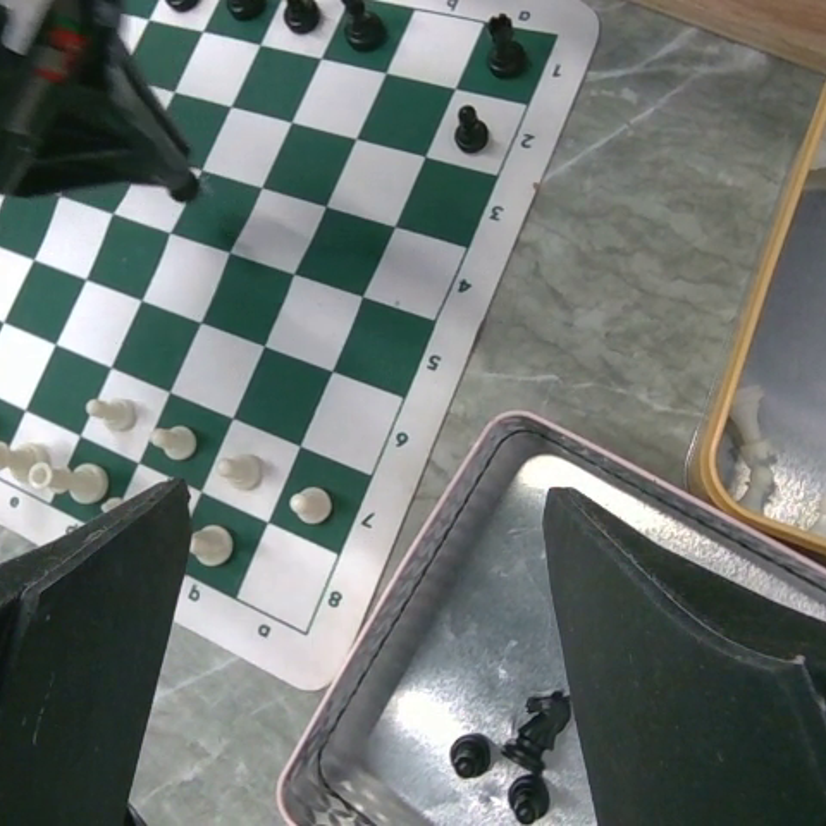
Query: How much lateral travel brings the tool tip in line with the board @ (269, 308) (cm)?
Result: 5 cm left
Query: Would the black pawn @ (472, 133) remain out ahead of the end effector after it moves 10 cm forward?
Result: Yes
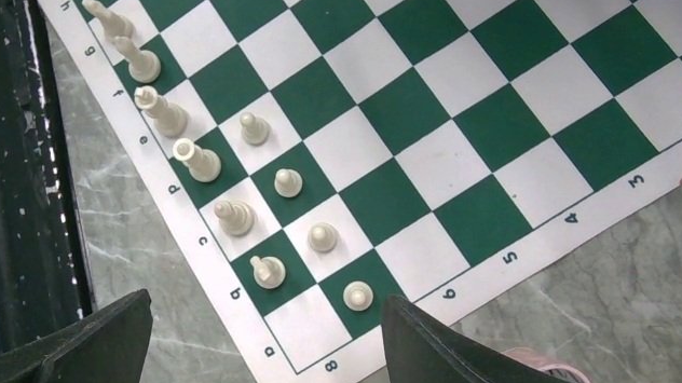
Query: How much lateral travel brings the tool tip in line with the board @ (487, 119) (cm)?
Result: 12 cm right
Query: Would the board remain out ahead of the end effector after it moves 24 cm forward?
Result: No
